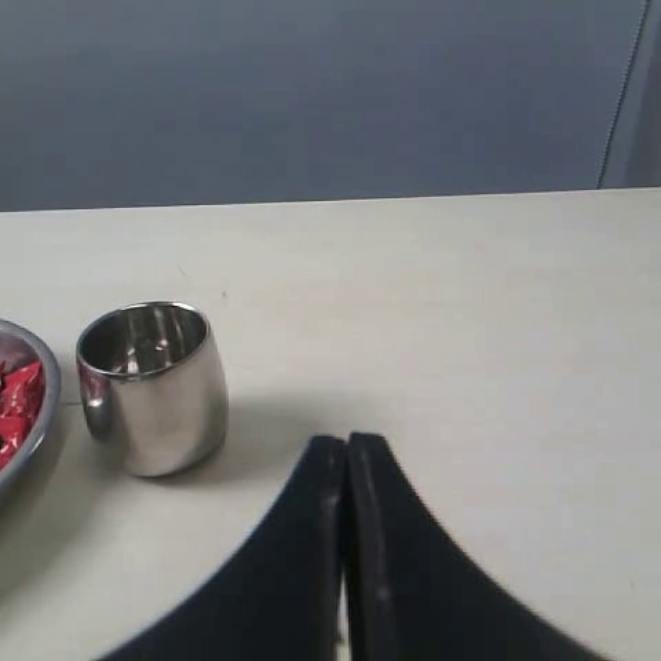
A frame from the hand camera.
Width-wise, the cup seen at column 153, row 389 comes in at 7.1 cm.
